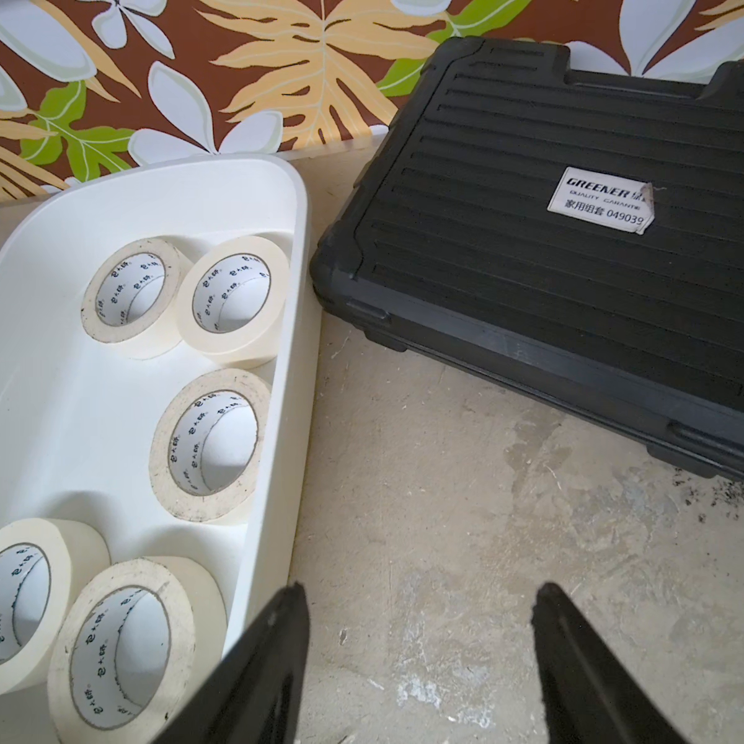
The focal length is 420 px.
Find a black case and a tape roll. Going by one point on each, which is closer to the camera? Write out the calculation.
Black case: at (704, 332), depth: about 24.4 cm
Tape roll: at (2, 618), depth: about 35.1 cm
Comparison: 24.4 < 35.1
Closer: black case
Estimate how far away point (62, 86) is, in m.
0.47
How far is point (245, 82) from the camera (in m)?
0.46
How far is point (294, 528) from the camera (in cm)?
31.6
